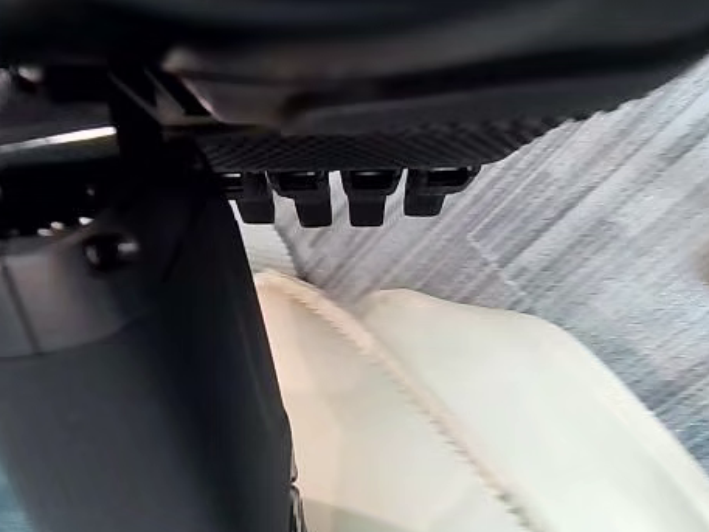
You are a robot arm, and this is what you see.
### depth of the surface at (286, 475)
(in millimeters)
82mm

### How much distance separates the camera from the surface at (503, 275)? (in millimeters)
588mm

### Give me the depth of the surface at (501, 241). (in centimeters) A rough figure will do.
59cm

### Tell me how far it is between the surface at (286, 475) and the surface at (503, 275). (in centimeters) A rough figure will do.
54cm

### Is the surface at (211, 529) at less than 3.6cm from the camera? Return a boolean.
false

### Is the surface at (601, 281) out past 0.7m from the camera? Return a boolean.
false

